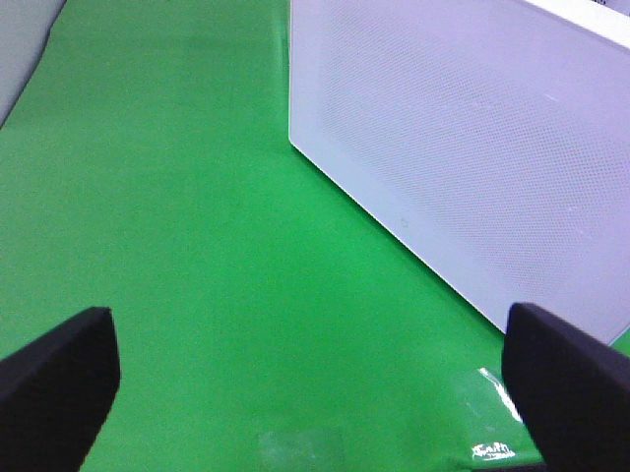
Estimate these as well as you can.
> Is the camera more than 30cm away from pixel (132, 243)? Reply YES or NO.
YES
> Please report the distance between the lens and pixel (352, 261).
42.3cm
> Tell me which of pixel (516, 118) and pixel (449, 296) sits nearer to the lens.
pixel (516, 118)
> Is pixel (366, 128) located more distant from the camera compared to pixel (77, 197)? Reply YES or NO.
NO
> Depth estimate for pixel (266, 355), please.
36.5cm
